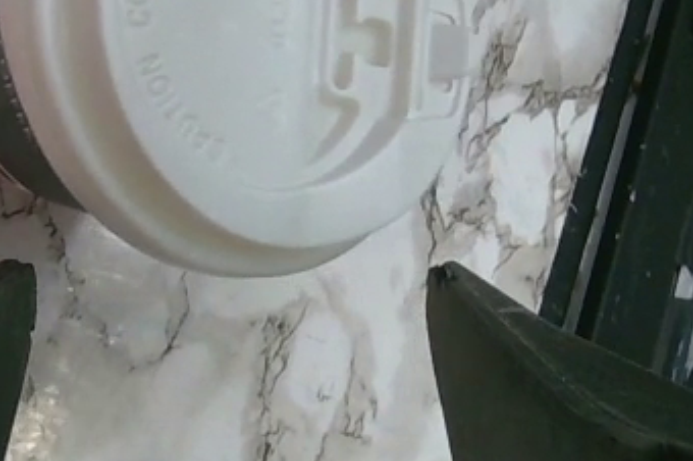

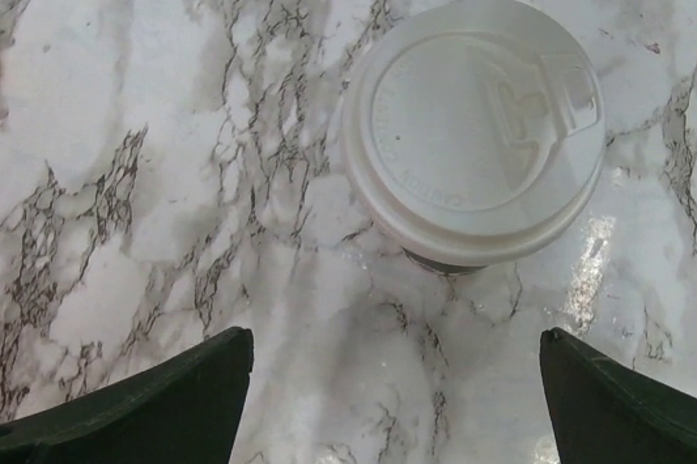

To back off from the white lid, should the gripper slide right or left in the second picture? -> Left.
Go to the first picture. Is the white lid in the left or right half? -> Left.
